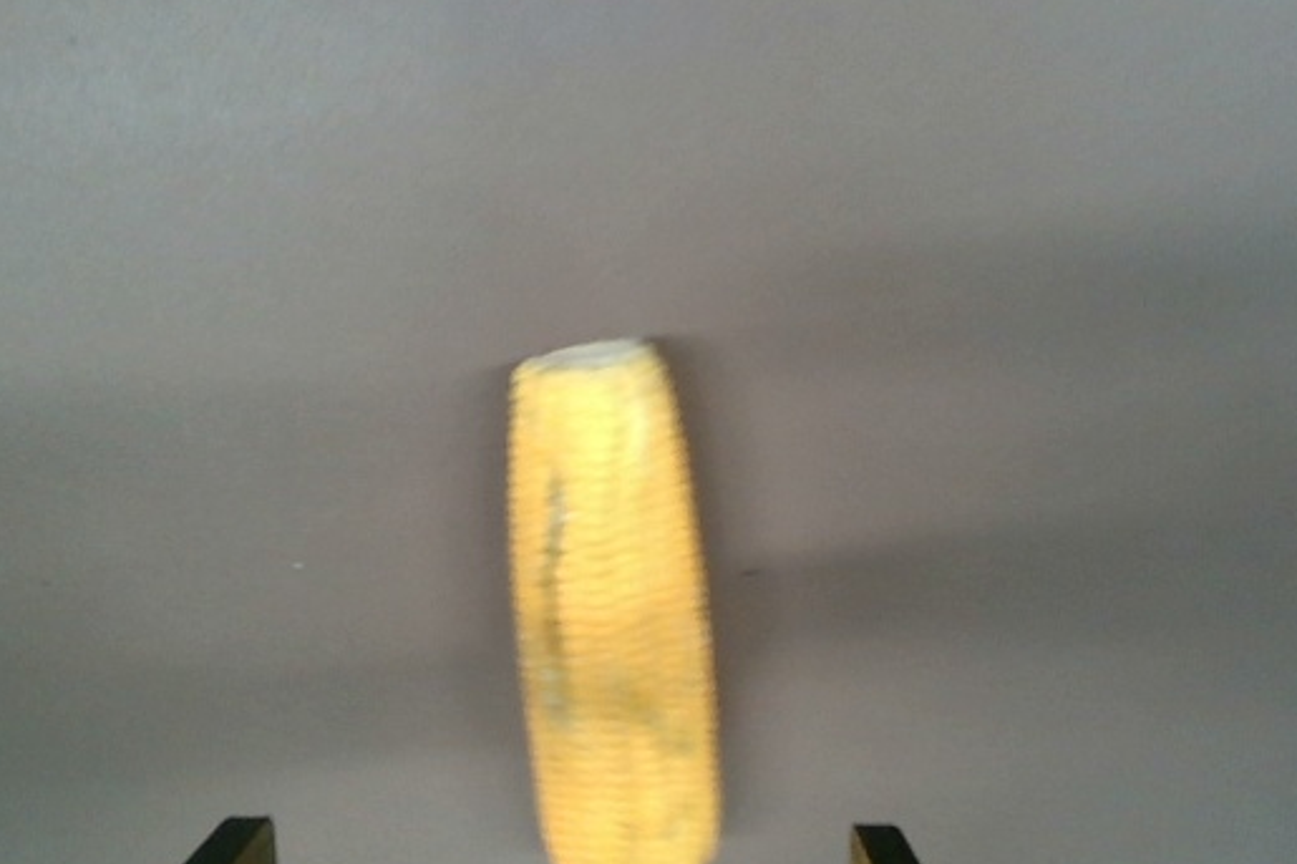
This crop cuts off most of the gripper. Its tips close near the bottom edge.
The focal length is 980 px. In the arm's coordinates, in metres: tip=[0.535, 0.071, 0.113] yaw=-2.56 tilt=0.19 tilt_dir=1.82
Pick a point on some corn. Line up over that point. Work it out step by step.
Corn: at (610, 600)
Going straight down, the gripper lands at: (607, 649)
Error right in the image ~ 0.001 m
Error up in the image ~ 0.012 m
Image right, in the arm's axes = (cos(yaw), sin(yaw)) = (cos(-2.56), sin(-2.56)) = (-0.836, -0.549)
Image up, in the arm's axes = (-sin(yaw), cos(yaw)) = (0.549, -0.836)
Move = error right * image right + error up * image up = 0.001 * (-0.836, -0.549) + 0.012 * (0.549, -0.836) = (0.006, -0.011) m
Goal = tip + move = (0.535, 0.071) + (0.006, -0.011) = (0.541, 0.060) m
Length of the move = sqrt(0.006**2 + (-0.011)**2) = 0.013 m
Lined up already (within 0.02 m)? 0.013 < 0.02, so yes
